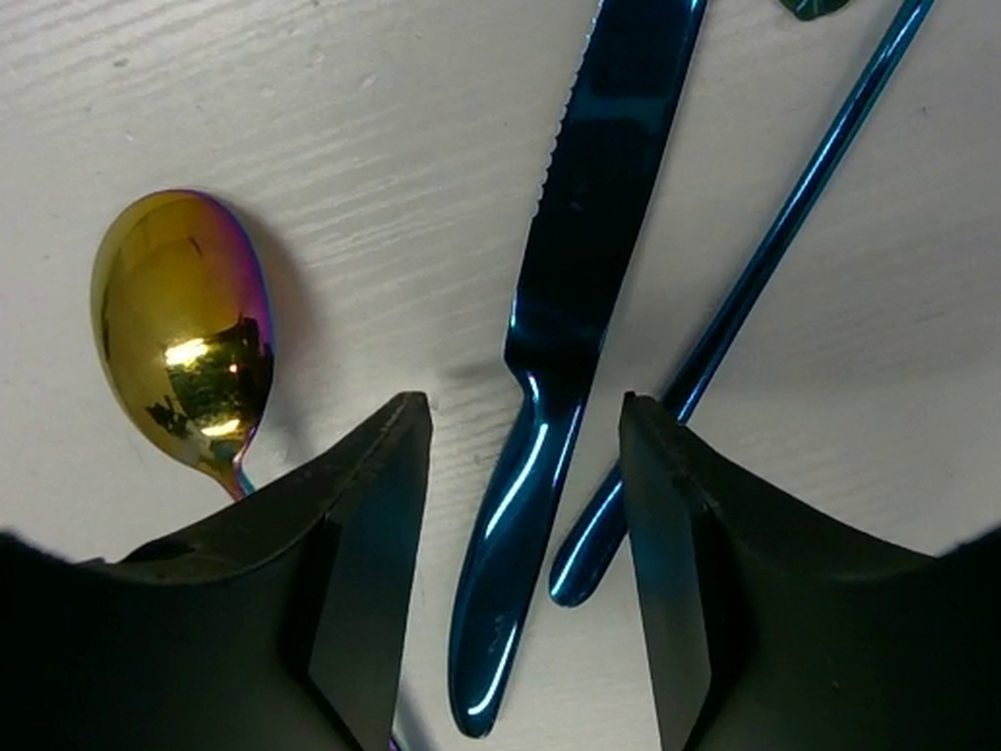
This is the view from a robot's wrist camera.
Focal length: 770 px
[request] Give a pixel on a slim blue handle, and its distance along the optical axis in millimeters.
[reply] (790, 213), 141 millimeters
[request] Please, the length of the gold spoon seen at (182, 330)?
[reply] 54 millimeters
